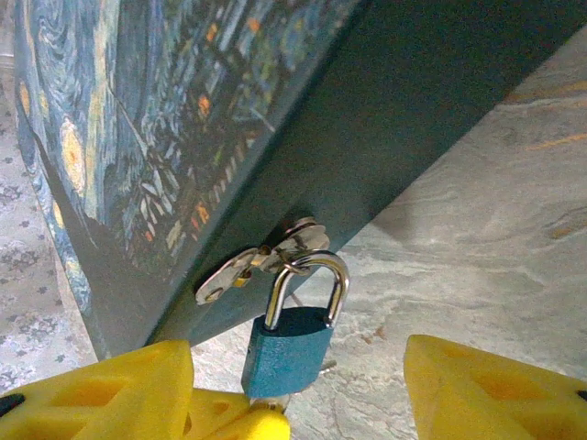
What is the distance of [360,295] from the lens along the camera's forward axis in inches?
5.30

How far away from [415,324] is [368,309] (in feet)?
0.061

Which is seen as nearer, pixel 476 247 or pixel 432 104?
pixel 432 104

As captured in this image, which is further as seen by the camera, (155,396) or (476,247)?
(476,247)

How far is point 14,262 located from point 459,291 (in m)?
0.692

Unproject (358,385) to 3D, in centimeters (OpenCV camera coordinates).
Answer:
(2.6, 6.7, 14.4)

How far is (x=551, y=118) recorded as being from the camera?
8.4 cm

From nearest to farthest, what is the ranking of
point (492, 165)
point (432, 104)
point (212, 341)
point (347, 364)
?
point (432, 104) → point (492, 165) → point (347, 364) → point (212, 341)

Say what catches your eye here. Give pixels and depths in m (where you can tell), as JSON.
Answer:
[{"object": "hasp", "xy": [266, 258], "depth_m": 0.087}, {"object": "starry-night tin", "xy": [165, 119]}, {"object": "tiny dark-blue padlock", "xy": [288, 349], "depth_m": 0.099}]

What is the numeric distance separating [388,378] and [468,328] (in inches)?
1.57

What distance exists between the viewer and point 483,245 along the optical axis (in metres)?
0.100

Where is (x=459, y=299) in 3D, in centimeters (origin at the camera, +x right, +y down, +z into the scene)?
(5.0, 2.4, 10.8)

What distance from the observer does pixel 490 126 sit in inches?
3.70

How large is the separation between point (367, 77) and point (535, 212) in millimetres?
66

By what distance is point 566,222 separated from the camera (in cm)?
8.6

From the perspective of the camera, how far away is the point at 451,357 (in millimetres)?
78

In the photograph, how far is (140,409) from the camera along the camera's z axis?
0.066m

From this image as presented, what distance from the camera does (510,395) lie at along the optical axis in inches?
2.84
